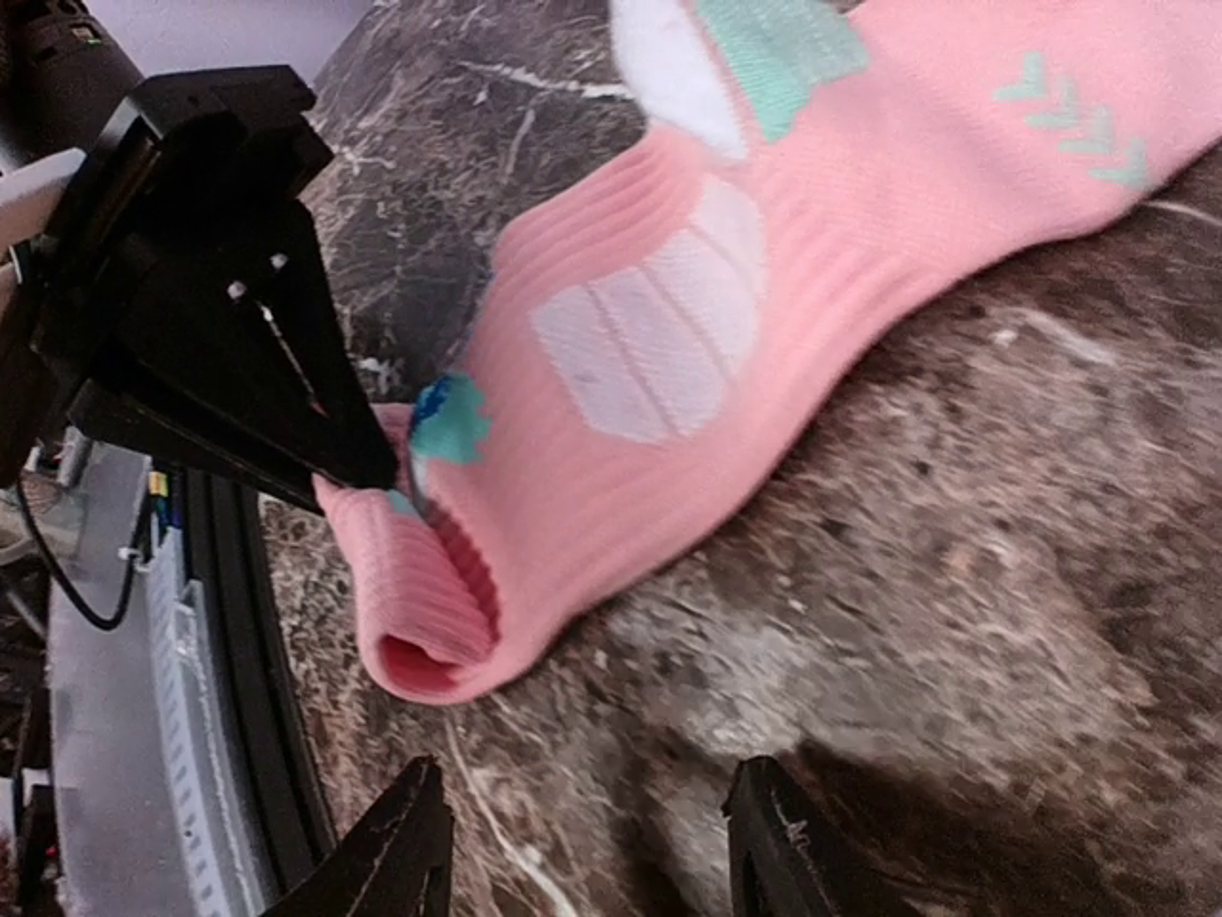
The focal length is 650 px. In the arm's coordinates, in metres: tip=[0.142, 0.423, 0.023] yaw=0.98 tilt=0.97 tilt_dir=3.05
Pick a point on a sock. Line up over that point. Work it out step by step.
Sock: pixel (833, 163)
Spot straight below the gripper: (653, 779)
Error right in the picture ≈ 0.051 m
Error up in the picture ≈ 0.096 m
Picture right, in the arm's axes = (cos(yaw), sin(yaw)) = (cos(0.98), sin(0.98)) = (0.557, 0.830)
Picture up, in the arm's axes = (-sin(yaw), cos(yaw)) = (-0.830, 0.557)
Move = error right * picture right + error up * picture up = 0.051 * (0.557, 0.830) + 0.096 * (-0.830, 0.557) = (-0.051, 0.096) m
Goal = tip + move = (0.142, 0.423) + (-0.051, 0.096) = (0.091, 0.519) m
Length of the move = sqrt((-0.051)^2 + 0.096^2) = 0.109 m
Lined up to begin with (within 0.02 m)? 0.109 >= 0.02, so no
